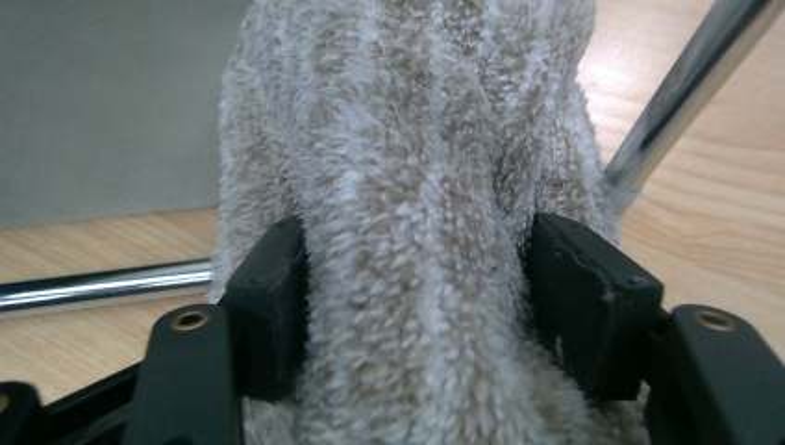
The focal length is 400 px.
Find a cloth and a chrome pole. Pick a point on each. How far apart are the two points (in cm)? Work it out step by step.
Cloth: at (408, 134), depth ≈ 8.6 cm
Chrome pole: at (739, 19), depth ≈ 7.9 cm
Offset across the image ≈ 6.8 cm
Depth offset = 8.6 − 7.9 = 0.7 cm
Total distance = √(offset across the image² + depth offset²) = √(6.8² + 0.7²) = 6.8 cm
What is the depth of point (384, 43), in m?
0.093
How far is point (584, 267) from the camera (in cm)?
7.3
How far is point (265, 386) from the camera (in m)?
0.072
